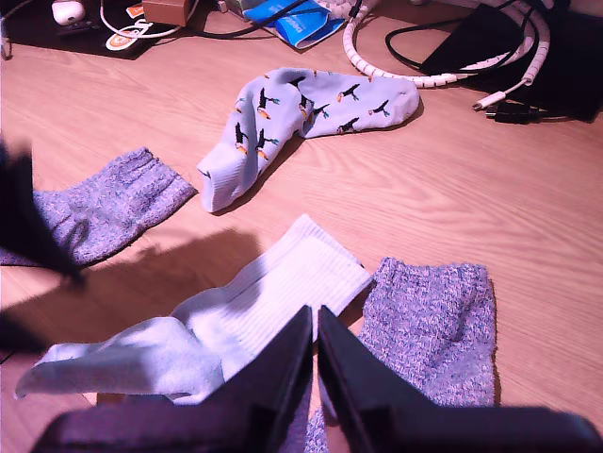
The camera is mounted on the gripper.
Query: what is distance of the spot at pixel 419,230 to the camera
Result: Approximately 352 millimeters
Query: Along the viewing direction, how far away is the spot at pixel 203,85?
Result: Approximately 523 millimeters
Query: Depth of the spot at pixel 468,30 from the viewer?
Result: Approximately 496 millimeters
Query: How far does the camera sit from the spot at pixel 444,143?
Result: Approximately 409 millimeters
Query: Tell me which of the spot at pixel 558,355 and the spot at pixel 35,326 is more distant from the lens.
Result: The spot at pixel 35,326
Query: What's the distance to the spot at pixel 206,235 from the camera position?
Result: Approximately 379 millimeters
